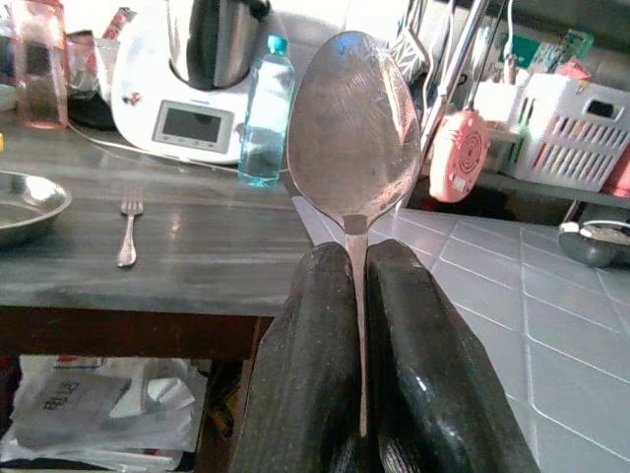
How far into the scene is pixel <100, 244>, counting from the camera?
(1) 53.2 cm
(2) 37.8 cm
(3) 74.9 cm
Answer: 2
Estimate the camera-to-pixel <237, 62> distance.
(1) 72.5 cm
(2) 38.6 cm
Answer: 1
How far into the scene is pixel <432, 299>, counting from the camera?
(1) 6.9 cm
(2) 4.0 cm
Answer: 1
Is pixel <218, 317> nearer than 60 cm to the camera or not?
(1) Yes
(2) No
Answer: 1
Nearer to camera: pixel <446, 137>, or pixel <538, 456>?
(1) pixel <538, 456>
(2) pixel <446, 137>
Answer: 1
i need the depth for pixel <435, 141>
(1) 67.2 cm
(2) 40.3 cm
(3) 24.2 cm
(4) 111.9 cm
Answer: 1
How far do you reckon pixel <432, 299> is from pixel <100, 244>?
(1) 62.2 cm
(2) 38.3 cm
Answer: 2
